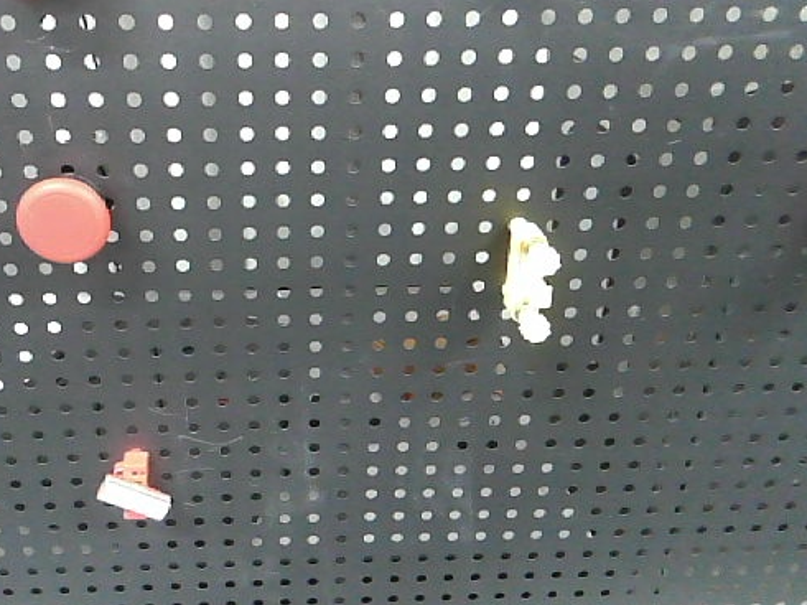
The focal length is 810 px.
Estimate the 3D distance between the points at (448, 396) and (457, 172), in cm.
12.1
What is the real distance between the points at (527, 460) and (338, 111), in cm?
22.1
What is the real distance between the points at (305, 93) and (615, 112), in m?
0.14
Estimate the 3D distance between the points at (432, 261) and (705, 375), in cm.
16.3
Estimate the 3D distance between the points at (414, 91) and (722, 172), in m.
0.15
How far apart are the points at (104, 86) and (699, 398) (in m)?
0.34
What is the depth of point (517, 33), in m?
0.34
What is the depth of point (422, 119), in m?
0.35
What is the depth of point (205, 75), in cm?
34.3
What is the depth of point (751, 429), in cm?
44.0
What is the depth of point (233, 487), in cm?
44.1
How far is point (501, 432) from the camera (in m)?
0.43
